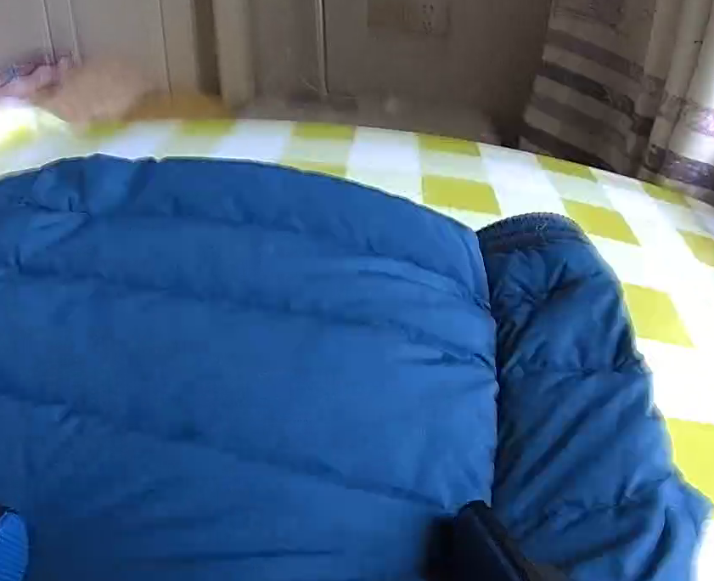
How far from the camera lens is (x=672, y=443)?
0.702 feet

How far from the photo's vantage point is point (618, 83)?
76.9cm

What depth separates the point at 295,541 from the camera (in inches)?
4.09

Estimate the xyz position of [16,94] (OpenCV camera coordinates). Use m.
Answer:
(-0.662, -0.438, 0.868)

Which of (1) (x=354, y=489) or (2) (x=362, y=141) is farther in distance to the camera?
(2) (x=362, y=141)

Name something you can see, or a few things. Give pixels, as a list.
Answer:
- yellow-and-white checked sheet [704,286]

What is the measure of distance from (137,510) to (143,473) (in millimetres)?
10

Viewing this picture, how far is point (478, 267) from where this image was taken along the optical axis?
0.691 ft

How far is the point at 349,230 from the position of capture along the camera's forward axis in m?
0.20

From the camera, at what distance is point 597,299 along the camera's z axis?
0.620ft

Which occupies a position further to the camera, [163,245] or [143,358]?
[163,245]

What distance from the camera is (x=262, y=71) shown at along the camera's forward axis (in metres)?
1.17

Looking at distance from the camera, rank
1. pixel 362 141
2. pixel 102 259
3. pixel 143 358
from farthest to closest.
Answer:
pixel 362 141 > pixel 102 259 > pixel 143 358

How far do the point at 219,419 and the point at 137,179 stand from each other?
5.64 inches

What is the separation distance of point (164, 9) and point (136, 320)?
119.8 cm

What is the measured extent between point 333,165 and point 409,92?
33.58 inches

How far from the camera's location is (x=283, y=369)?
0.14m

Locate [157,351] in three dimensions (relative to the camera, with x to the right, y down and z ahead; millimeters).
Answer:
(-56, 17, 140)
